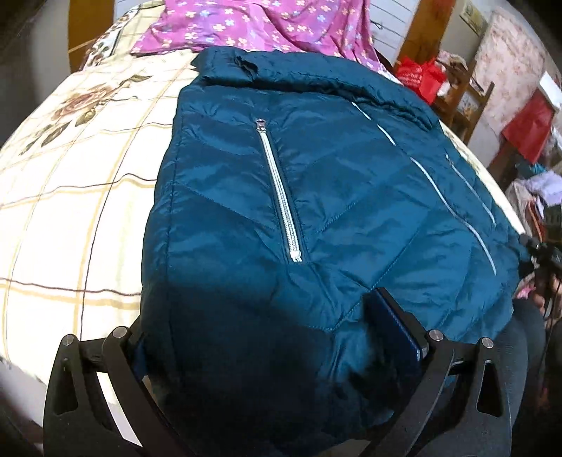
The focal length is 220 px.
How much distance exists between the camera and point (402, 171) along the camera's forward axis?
191mm

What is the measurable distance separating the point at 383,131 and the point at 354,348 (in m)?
0.276

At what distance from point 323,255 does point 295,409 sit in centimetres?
8.7

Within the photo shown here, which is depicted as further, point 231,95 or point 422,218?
point 231,95

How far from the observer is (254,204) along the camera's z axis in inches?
5.38

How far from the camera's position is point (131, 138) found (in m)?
0.184

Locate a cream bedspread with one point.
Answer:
(70, 197)

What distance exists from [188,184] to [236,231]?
4.7cm

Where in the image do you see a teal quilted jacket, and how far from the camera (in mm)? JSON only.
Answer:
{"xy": [316, 218], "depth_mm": 142}

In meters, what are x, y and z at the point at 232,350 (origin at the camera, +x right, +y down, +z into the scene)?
(-0.019, 0.049, 0.077)

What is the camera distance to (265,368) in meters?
0.077

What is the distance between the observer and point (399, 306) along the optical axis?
88mm

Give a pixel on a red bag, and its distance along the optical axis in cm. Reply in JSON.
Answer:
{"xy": [420, 76], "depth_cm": 88.8}

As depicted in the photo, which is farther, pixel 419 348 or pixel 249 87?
pixel 249 87

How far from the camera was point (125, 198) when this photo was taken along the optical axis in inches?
5.55

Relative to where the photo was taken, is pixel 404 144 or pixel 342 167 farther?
pixel 404 144

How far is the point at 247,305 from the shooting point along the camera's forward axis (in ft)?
0.310

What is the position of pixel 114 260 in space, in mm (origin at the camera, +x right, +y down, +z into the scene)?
(-109, 20, 112)

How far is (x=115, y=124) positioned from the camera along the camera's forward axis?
0.197 meters

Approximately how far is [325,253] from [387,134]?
22.7 centimetres
